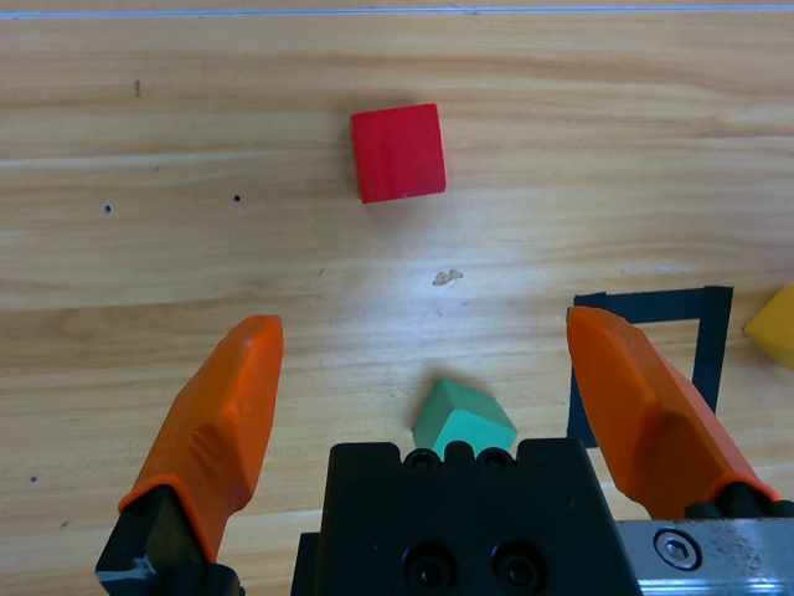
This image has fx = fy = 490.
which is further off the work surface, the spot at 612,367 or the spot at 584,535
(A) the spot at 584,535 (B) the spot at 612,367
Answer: A
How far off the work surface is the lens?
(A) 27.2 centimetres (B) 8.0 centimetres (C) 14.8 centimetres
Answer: A
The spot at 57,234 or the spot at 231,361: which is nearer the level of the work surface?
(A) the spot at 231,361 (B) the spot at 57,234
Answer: B
